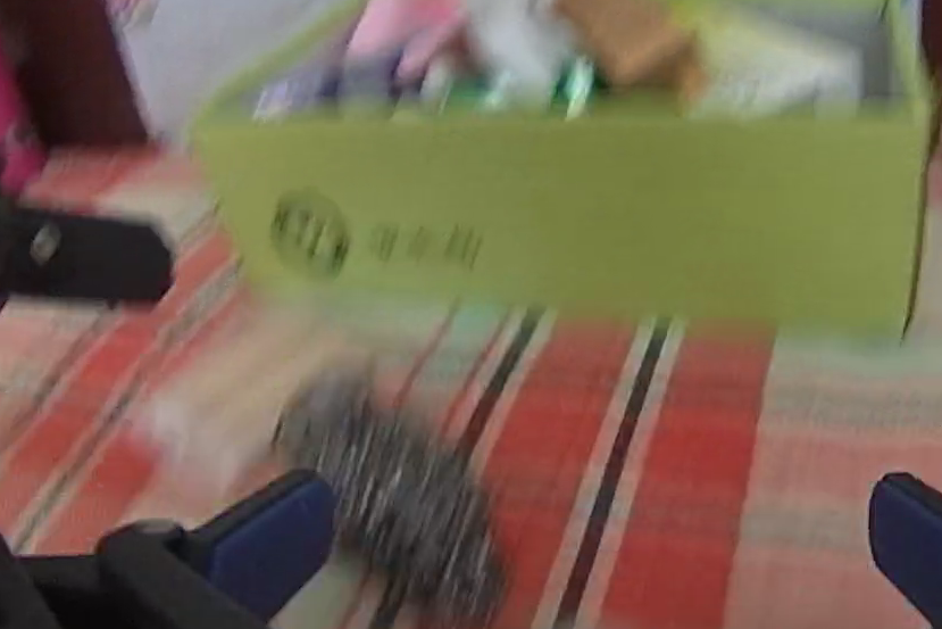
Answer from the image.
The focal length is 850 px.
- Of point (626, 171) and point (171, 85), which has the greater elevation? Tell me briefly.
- The one that's higher is point (626, 171).
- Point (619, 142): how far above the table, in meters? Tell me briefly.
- Measured up from the table, point (619, 142) is at 0.077 m.
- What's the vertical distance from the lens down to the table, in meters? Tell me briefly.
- The lens's height over the table is 0.205 m.
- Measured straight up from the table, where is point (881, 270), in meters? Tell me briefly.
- Measured up from the table, point (881, 270) is at 0.033 m.
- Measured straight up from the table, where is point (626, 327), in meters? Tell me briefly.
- Relative to the table, the height of point (626, 327) is 0.000 m.
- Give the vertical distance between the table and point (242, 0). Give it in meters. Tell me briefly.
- Relative to the table, the height of point (242, 0) is 0.084 m.
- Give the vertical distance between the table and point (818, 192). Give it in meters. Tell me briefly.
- Measured up from the table, point (818, 192) is at 0.062 m.
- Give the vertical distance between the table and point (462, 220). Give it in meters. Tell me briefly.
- Relative to the table, the height of point (462, 220) is 0.044 m.
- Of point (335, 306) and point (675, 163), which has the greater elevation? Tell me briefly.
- Of point (335, 306) and point (675, 163), point (675, 163) is higher.
